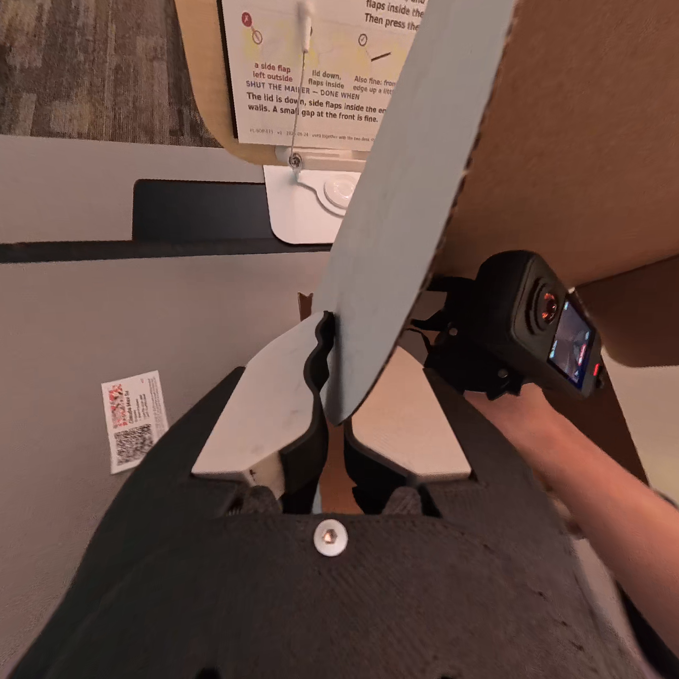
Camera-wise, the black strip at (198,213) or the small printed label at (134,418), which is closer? small printed label
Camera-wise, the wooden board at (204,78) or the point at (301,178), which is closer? wooden board at (204,78)
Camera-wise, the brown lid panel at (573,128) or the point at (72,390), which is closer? brown lid panel at (573,128)
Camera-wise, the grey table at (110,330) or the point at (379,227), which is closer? point at (379,227)
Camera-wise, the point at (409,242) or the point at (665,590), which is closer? point at (409,242)
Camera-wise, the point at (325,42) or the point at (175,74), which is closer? point at (325,42)
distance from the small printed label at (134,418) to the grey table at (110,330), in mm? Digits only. 101
